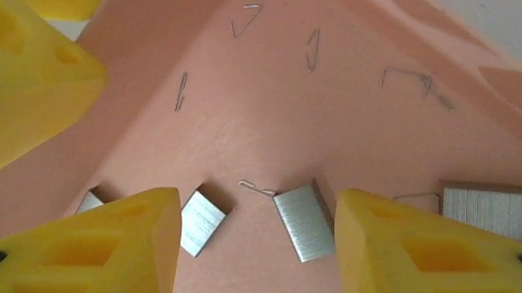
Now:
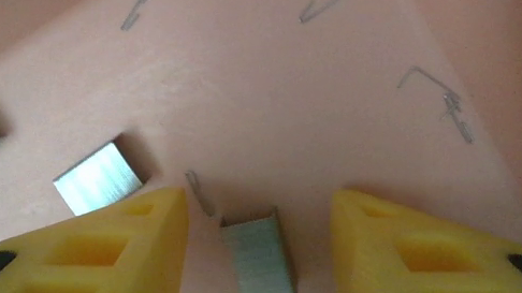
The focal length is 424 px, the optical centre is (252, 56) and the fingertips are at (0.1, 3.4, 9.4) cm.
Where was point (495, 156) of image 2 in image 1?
[476, 112]
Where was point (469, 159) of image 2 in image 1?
[458, 121]
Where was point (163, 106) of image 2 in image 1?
[222, 155]
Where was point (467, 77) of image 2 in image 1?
[424, 62]
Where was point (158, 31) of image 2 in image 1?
[201, 103]
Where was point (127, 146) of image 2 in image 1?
[208, 191]
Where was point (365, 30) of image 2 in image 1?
[342, 53]
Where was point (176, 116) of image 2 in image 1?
[233, 159]
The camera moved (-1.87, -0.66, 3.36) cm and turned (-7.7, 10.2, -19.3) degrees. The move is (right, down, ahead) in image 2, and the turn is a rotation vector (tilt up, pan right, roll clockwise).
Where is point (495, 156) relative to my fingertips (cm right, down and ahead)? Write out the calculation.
Match in image 1: (476, 112)
Lens distortion: small
Corrected for the turn = (476, 112) rotated by (7.7, -10.2, 19.3) degrees = (366, 107)
Disparity in x = 366 - 495 = -129 px
Pixels from centre = 366 - 252 = 114 px
Depth = (focal length × move right - pixels from centre × move ahead) / disparity = (424 × (-1.87) - 114 × 3.36) / (-129) = (-792.88 - 383.04) / (-129) = -1175.92 / (-129) = 9.1 cm
Right of the camera = (x - centre x) × depth / focal length = (495 - 252) × 9.1 / 424 = 5.2 cm
Down from the camera = (y - centre y) × depth / focal length = (156 - 56) × 9.1 / 424 = 2.1 cm
Offset = (right, down, depth) - fingertips = (5.2, 2.1, 9.1) - (0.1, 3.4, 9.4) = (5.1, -1.3, -0.3) cm
Would the fingertips close on that exact spot? no
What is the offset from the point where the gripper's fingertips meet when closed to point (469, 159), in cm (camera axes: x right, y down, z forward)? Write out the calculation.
Match in image 1: (458, 121)
Lens distortion: small
Corrected for the turn = (458, 121) rotated by (7.7, -10.2, 19.3) degrees = (349, 109)
Disparity in x = 349 - 469 = -120 px
Pixels from centre = 349 - 252 = 97 px
Depth = (focal length × move right - pixels from centre × move ahead) / disparity = (424 × (-1.87) - 97 × 3.36) / (-120) = (-792.88 - 325.92) / (-120) = -1118.8 / (-120) = 9.3 cm
Right of the camera = (x - centre x) × depth / focal length = (469 - 252) × 9.3 / 424 = 4.8 cm
Down from the camera = (y - centre y) × depth / focal length = (159 - 56) × 9.3 / 424 = 2.3 cm
Offset = (right, down, depth) - fingertips = (4.8, 2.3, 9.3) - (0.1, 3.4, 9.4) = (4.7, -1.1, -0.1) cm
Would the fingertips close on that exact spot? maybe
